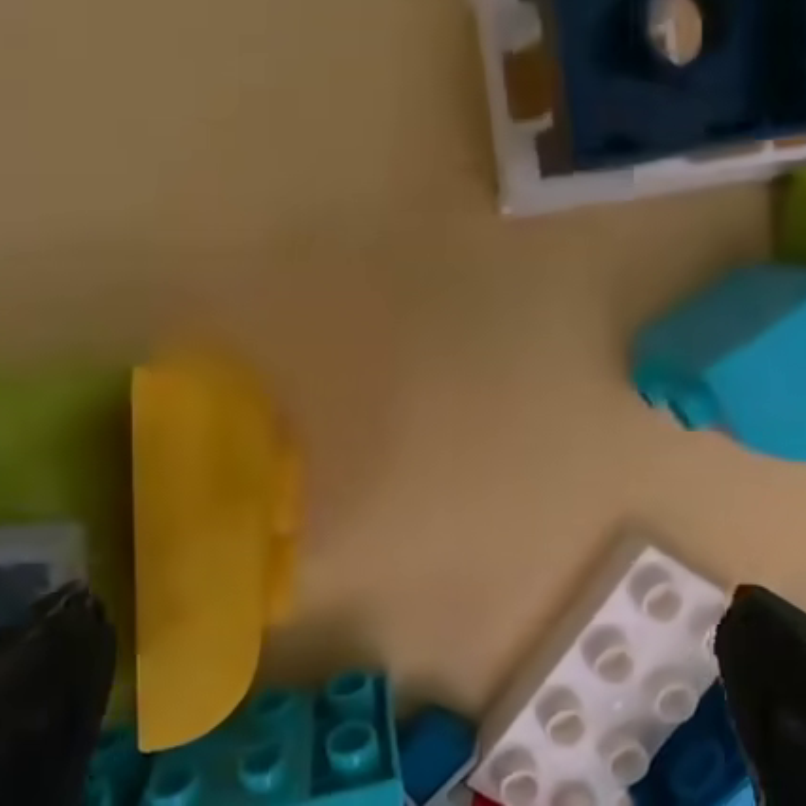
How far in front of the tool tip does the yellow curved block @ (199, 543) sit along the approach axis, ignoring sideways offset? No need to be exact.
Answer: The along-axis distance from the fingertips to the yellow curved block @ (199, 543) works out to 1 inch.
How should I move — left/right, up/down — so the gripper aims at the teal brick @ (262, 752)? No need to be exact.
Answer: For a straight-on approach to the teal brick @ (262, 752), shift the end effector 1 inch to the left and 2 inches down.
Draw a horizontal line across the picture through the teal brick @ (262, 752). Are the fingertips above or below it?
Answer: In the picture, the fingertips are above the teal brick @ (262, 752).
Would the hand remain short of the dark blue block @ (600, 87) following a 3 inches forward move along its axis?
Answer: no
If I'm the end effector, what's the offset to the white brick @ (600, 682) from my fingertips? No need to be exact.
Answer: In gripper coordinates, the offset from the fingertips to the white brick @ (600, 682) is 2 inches to the right, 2 inches down and 1 inch forward.
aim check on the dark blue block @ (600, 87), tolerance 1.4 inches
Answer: no
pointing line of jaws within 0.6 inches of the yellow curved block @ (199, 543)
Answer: no
